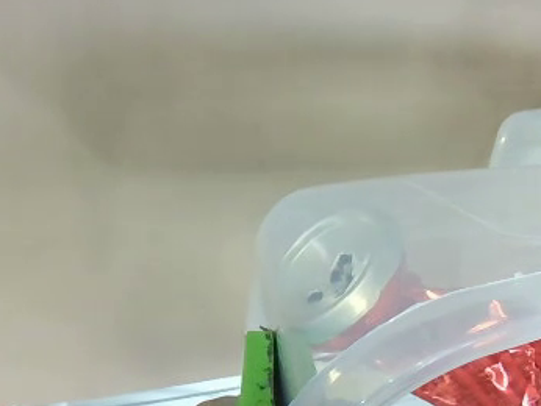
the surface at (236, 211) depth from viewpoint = 350 mm
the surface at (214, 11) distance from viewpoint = 288 mm
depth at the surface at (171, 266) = 357 mm
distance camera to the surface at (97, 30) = 277 mm
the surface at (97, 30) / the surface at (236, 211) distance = 139 mm
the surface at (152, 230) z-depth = 341 mm
